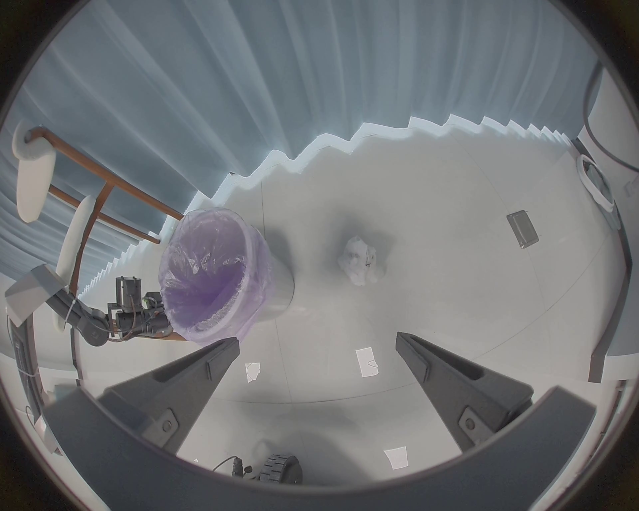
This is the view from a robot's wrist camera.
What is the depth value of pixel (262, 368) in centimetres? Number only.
40.8
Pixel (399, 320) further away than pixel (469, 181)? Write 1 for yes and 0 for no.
0
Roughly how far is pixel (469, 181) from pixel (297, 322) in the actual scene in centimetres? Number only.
70.1
